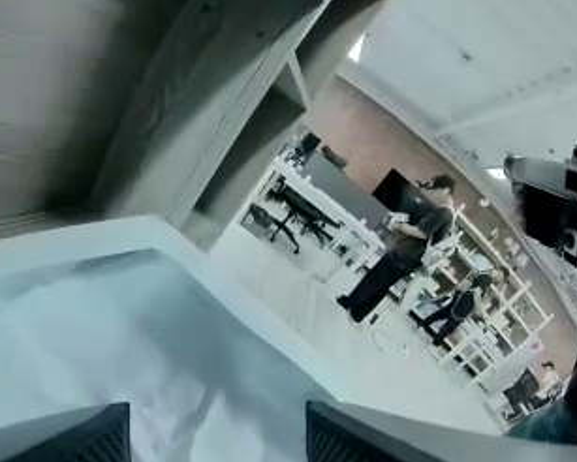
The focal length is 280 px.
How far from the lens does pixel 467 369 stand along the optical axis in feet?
13.23

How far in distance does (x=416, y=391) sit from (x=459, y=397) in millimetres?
1304

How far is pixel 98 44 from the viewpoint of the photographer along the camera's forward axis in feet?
0.65

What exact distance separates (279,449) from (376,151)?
5235 millimetres

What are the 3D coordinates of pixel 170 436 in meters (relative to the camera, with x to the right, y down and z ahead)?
(-0.080, 0.149, 0.159)

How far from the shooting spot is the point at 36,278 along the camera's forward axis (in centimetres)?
14.5

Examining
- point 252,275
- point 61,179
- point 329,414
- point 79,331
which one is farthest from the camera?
point 252,275

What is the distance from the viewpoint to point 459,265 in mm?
4258

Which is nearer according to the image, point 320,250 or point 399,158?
point 320,250

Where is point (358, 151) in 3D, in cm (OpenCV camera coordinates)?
(121.7, -138.2, 498.9)

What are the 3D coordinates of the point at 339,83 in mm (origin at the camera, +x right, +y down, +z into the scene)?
(927, -2524, 4778)

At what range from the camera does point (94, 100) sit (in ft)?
0.78

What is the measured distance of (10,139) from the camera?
168 millimetres

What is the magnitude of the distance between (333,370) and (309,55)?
497 millimetres

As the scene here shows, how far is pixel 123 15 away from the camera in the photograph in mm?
202

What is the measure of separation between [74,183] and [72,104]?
10.4 centimetres

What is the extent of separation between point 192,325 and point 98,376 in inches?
3.90

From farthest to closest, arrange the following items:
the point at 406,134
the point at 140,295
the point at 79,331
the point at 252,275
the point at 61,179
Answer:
the point at 406,134, the point at 252,275, the point at 61,179, the point at 140,295, the point at 79,331

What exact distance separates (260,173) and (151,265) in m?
0.33

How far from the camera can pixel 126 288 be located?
22.3cm

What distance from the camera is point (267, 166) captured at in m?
0.53

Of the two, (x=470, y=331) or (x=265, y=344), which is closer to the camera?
(x=265, y=344)

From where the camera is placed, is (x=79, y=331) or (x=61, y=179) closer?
(x=79, y=331)
